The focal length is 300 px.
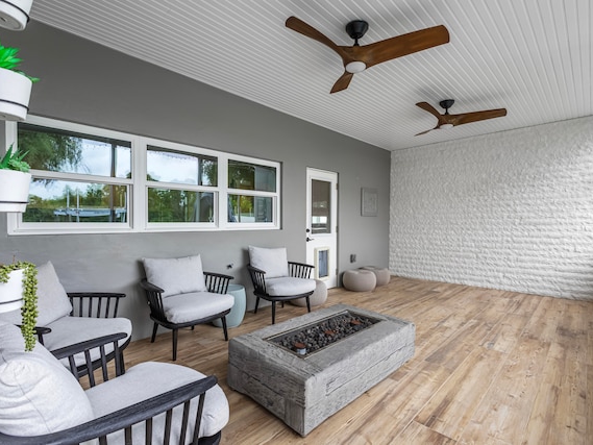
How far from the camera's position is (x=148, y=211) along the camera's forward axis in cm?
311

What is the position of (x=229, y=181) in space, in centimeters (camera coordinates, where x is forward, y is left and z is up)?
(382, 84, 51)

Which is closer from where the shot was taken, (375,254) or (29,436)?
(29,436)

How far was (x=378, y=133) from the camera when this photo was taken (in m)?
5.44

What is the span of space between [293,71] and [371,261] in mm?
4077

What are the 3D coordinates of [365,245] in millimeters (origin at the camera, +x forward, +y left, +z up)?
(5971, -1357, -451)

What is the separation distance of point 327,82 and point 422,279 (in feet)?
14.5

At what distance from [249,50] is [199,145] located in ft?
3.85

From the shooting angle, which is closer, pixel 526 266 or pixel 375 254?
pixel 526 266

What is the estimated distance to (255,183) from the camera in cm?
412

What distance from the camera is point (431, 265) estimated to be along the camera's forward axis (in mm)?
6064

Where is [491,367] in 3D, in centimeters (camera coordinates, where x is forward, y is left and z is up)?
(249, -160, -119)

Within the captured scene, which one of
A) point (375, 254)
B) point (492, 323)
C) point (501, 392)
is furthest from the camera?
point (375, 254)

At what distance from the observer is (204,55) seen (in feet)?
9.50

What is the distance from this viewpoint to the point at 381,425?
1.78m

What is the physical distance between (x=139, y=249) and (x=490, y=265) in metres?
5.58

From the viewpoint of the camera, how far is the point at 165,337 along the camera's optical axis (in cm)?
309

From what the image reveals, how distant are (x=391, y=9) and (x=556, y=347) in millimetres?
3346

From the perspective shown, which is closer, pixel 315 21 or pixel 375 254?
pixel 315 21

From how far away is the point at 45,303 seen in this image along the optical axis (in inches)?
80.4

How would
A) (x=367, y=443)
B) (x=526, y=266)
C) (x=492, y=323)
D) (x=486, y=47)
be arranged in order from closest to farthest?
(x=367, y=443) → (x=486, y=47) → (x=492, y=323) → (x=526, y=266)

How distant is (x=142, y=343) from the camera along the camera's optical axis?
2923mm

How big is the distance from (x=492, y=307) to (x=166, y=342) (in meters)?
4.18
